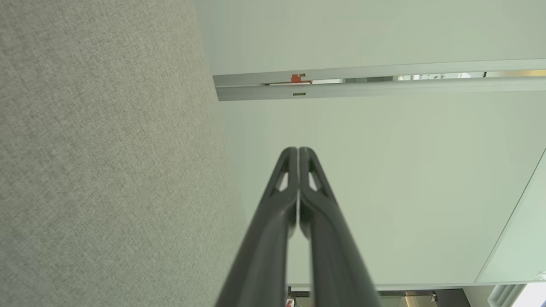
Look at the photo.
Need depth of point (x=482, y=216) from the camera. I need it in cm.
94.2 cm
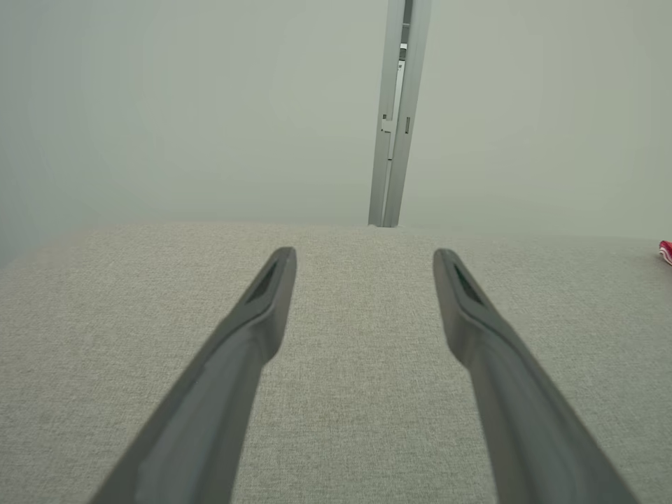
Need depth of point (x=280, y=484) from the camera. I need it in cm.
20.6 cm
